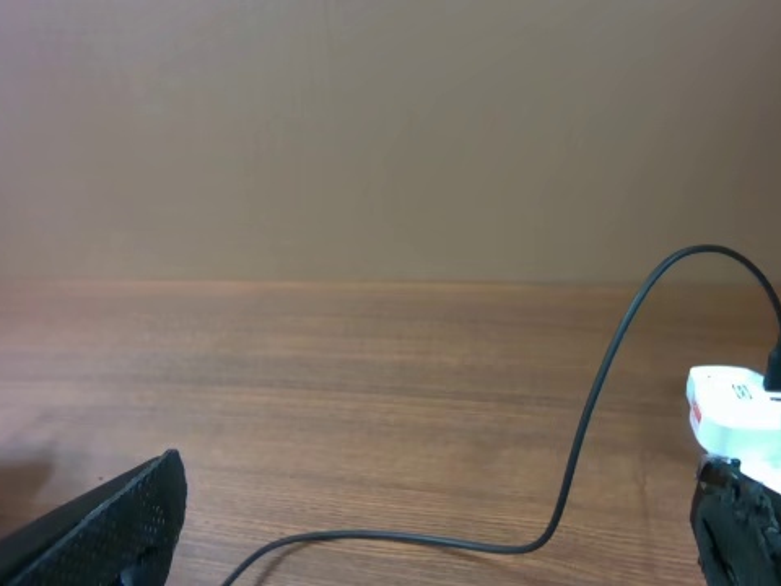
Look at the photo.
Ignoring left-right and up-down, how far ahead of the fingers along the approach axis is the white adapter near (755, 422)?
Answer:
roughly 0.17m
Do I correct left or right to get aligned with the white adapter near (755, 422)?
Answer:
right
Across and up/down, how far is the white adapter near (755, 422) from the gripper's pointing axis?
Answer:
right 0.18m / down 0.12m
